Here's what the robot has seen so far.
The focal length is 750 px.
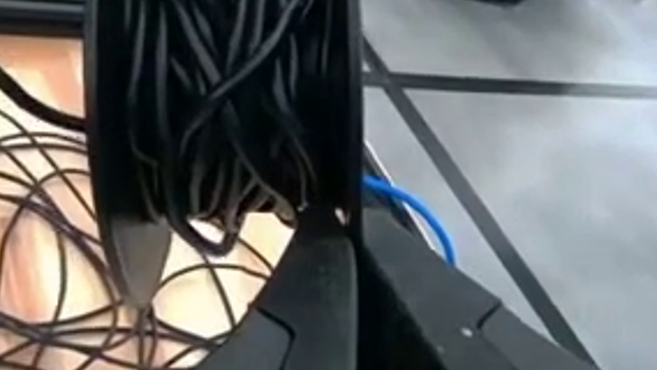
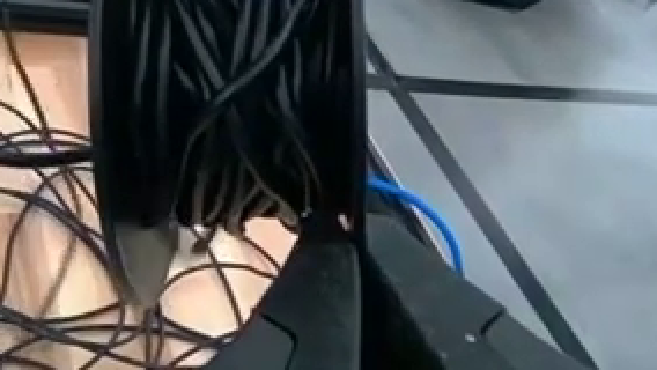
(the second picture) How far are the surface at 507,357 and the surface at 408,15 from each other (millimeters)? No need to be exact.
2494 millimeters
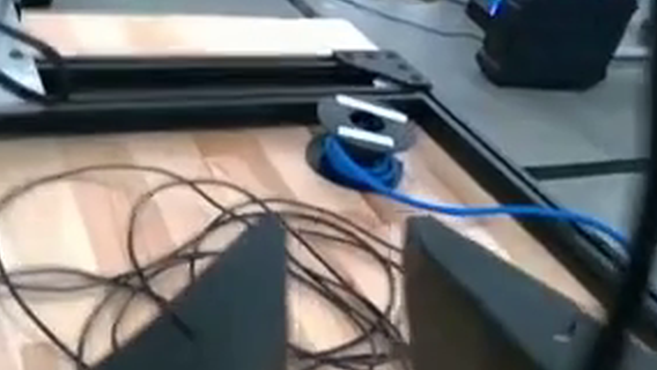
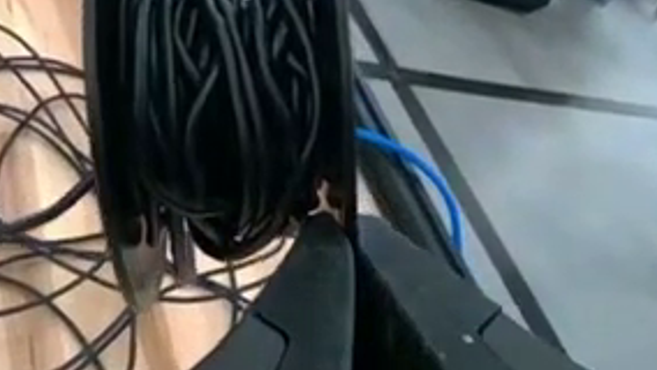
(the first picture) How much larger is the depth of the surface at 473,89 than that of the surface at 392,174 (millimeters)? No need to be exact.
457 millimeters
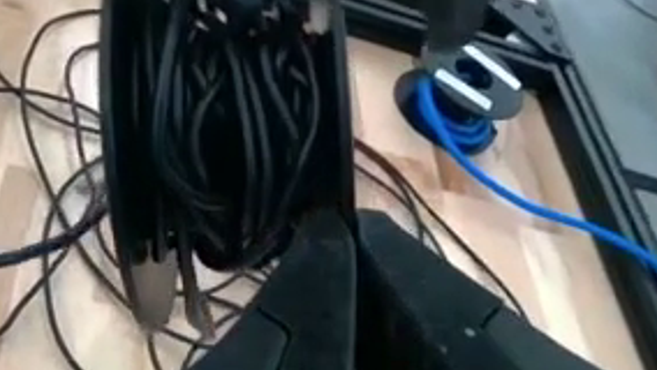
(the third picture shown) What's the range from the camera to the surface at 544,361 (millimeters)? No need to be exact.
67 millimeters
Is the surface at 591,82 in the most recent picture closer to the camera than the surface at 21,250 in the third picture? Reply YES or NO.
NO
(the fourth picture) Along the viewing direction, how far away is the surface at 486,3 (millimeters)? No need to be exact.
2760 millimeters
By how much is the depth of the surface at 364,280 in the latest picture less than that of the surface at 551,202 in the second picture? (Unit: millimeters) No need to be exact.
1966 millimeters
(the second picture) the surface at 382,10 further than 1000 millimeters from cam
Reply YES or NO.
YES
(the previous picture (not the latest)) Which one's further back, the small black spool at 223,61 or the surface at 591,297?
the surface at 591,297
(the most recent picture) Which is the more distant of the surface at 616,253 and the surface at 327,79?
the surface at 616,253
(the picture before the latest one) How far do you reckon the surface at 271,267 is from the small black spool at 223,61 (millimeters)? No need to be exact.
246 millimeters
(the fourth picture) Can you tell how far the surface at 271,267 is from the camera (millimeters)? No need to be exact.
352 millimeters
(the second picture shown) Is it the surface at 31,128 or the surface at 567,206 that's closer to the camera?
the surface at 31,128
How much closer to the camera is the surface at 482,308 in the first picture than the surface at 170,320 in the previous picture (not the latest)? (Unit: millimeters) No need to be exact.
233 millimeters
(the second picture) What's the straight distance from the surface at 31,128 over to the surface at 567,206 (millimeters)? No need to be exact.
1868 millimeters
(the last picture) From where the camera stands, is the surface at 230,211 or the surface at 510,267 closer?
the surface at 230,211
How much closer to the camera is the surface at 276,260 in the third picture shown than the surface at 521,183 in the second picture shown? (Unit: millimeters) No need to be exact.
1968 millimeters
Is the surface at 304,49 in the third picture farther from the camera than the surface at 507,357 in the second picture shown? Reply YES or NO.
YES
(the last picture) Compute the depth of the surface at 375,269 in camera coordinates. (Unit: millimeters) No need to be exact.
86 millimeters
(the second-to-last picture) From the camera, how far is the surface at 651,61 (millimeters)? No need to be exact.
3153 millimeters
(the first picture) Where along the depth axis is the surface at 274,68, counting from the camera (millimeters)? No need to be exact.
114 millimeters
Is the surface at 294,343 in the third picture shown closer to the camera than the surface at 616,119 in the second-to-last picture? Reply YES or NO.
YES
